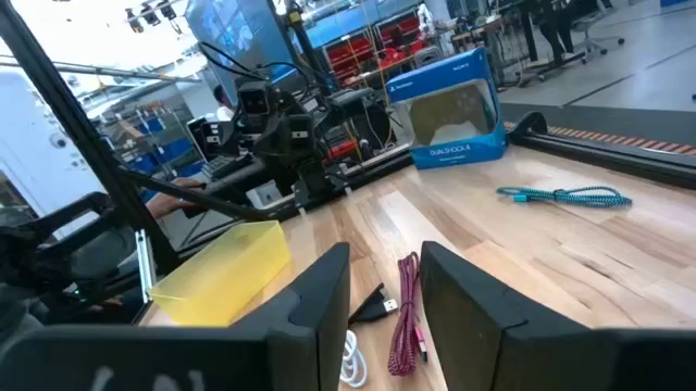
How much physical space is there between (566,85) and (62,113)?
413.0 centimetres

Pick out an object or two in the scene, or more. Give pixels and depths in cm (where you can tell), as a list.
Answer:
- blue box (451, 109): 62.0 cm
- teal cable (566, 196)
- dark red cable (408, 310)

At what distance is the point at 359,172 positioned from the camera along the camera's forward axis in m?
0.79

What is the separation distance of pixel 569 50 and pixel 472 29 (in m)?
1.19

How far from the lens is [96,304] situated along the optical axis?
29.52 inches

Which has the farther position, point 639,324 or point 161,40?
point 161,40

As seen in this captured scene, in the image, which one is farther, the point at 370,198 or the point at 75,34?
the point at 75,34

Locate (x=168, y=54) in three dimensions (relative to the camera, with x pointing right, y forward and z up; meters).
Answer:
(-2.352, 4.442, 1.821)

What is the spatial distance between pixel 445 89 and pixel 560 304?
1.362ft

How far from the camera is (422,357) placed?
29.2cm

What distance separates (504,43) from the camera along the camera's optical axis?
4.57 meters

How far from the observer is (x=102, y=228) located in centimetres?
71.9

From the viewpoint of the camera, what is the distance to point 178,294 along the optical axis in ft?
1.74

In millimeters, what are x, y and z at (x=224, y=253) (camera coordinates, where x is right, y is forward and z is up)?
(-225, 617, -100)

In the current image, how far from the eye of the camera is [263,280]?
1.730 ft

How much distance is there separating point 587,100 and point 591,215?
10.918ft

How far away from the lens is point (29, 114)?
3.44 meters

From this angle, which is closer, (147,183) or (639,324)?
(639,324)
